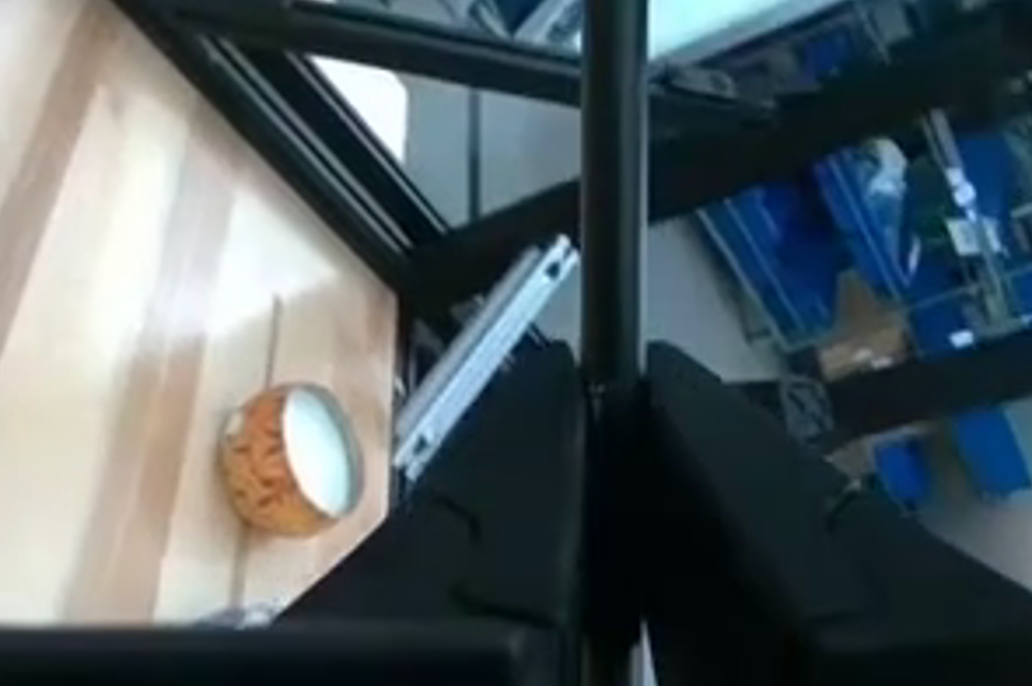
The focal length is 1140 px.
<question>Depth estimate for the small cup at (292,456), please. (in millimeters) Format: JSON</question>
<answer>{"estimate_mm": 444}</answer>
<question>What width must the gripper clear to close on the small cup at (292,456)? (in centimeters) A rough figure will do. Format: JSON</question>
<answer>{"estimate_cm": 6}</answer>
